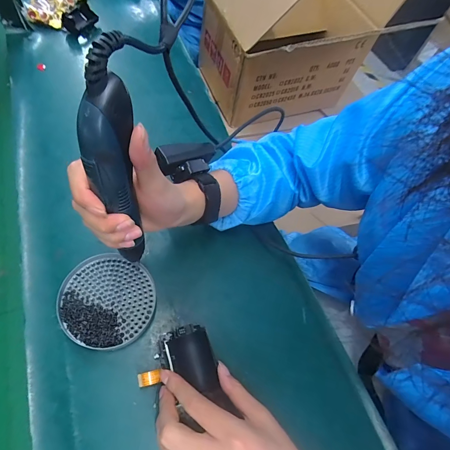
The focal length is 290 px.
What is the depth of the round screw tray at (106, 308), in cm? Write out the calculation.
Edges: (56, 302), (156, 301)
Actual size ≈ 12.4 cm
Size in the image = √((156 − 56)² + (302 − 301)²) = 100 px
Depth = focal length × actual size / size in the image = 290 × 12.4 / 100 = 36.0 cm
